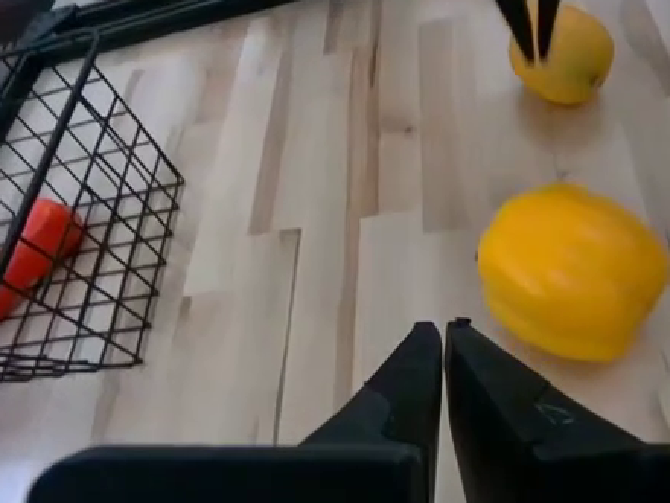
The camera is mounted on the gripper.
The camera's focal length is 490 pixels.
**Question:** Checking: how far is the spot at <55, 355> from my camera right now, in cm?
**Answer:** 37.9 centimeters from the camera.

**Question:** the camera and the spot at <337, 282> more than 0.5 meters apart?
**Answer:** no

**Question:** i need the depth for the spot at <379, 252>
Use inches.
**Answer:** I'd estimate 12.6 inches.

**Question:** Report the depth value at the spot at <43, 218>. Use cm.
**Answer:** The camera is 40.7 centimeters from the spot at <43, 218>.

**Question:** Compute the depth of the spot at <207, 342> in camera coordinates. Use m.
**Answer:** It's 0.336 meters away.

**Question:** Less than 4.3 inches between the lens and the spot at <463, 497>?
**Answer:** no

